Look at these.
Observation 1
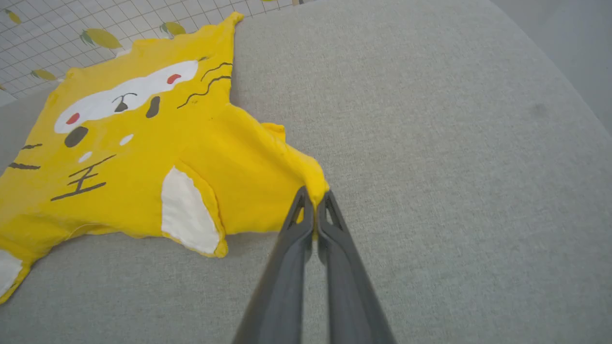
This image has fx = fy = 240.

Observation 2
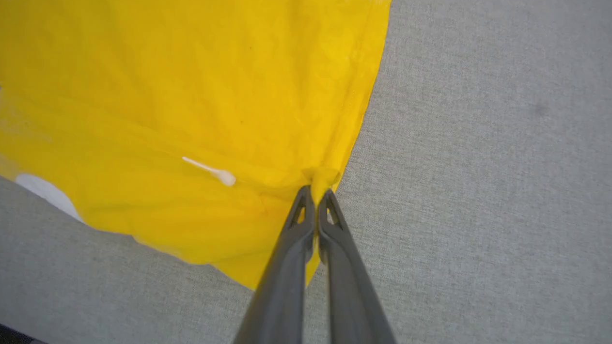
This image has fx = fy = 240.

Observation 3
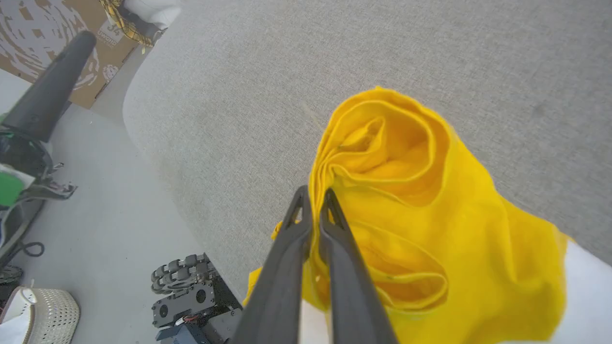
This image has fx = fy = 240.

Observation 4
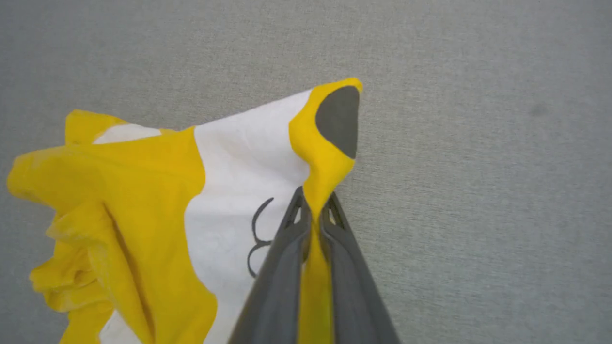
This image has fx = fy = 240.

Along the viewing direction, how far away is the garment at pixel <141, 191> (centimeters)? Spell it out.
Fifteen centimetres
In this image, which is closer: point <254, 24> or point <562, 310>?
Point <562, 310>
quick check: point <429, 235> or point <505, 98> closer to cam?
Point <429, 235>
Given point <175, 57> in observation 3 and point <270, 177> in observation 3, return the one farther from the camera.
Point <175, 57> in observation 3
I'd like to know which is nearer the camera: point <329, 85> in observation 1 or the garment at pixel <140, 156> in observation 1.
The garment at pixel <140, 156> in observation 1
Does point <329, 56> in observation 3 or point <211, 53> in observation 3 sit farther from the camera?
Point <211, 53> in observation 3
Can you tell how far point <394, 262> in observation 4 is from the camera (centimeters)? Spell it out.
Fifteen centimetres
